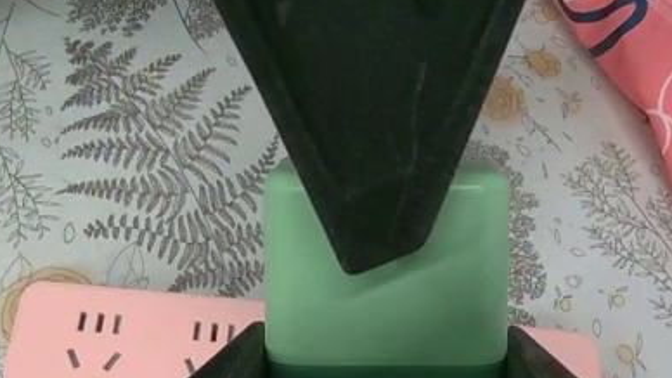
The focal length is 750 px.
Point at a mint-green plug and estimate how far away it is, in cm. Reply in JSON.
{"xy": [387, 297], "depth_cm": 12.1}
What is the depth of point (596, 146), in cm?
39.5
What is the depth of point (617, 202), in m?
0.383
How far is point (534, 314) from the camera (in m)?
0.347
